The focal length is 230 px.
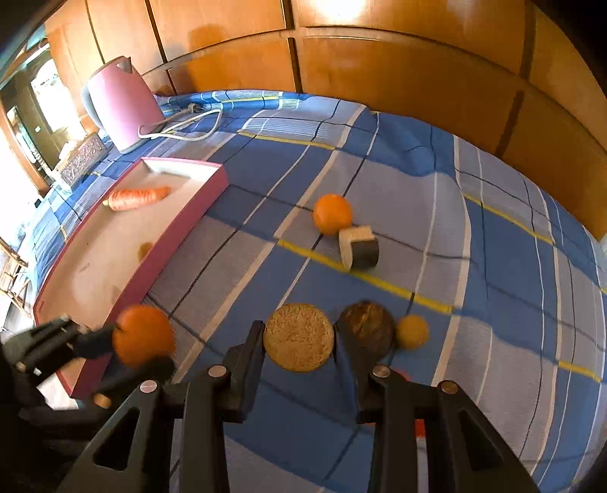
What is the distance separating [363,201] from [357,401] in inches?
7.77

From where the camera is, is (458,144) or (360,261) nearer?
(360,261)

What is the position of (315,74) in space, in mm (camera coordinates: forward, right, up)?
(315, 29, 340)

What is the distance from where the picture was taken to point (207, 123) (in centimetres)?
36.2

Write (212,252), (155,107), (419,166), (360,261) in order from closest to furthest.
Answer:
(360,261) → (212,252) → (419,166) → (155,107)

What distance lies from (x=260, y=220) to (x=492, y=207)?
0.893 feet

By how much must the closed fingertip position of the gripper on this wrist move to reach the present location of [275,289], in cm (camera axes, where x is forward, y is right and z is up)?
(5.5, -1.9, 1.7)

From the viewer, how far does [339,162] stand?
25.7 centimetres

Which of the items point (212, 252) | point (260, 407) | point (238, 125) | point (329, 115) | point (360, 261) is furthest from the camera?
point (238, 125)

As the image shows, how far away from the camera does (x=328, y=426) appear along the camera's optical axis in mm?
125

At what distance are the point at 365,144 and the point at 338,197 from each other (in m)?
0.13

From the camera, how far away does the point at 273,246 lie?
0.677 feet

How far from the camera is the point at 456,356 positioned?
134 millimetres

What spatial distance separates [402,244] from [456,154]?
19.2 centimetres

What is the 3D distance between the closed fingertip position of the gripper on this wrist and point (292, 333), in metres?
0.03

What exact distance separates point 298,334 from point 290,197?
0.551ft

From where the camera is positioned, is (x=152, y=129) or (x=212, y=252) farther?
(x=152, y=129)

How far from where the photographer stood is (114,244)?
226 mm

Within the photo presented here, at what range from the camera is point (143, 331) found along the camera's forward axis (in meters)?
0.10

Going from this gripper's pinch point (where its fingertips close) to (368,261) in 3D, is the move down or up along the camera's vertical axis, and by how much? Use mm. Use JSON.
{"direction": "up", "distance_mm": 38}

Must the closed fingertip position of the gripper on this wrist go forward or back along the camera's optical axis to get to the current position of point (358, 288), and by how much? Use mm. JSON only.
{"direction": "forward", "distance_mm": 49}

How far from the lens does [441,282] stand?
0.17 m

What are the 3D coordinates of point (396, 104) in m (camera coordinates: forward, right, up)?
(0.298, 0.163, 0.268)

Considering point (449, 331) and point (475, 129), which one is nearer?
point (449, 331)

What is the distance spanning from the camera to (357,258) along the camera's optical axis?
6.57 inches

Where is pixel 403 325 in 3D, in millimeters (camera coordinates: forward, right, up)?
(140, 69, -40)

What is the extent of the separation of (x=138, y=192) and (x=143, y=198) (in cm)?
1.4
